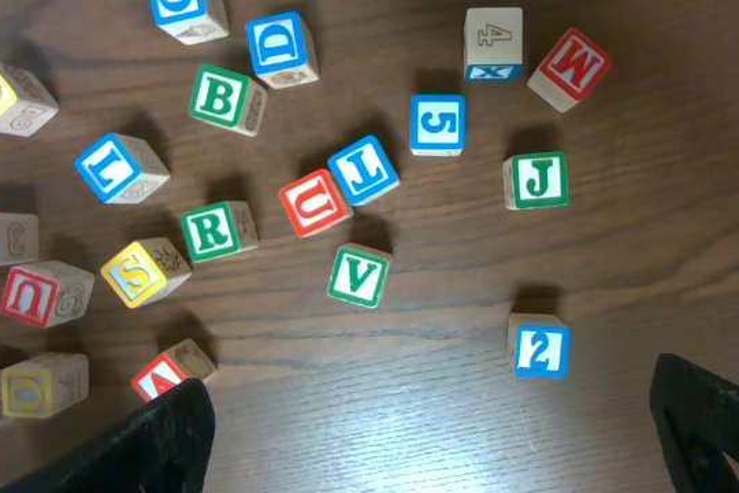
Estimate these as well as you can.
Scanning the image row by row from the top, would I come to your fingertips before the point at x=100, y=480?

yep

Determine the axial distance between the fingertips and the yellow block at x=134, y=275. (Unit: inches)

about 6.1in

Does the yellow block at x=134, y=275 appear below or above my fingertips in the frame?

above

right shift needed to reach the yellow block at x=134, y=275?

nope

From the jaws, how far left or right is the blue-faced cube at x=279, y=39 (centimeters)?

7.7cm left

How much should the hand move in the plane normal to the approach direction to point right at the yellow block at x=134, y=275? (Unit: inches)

6.5in left; 2.1in down

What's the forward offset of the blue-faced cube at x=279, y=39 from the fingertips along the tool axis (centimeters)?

about 19.7cm

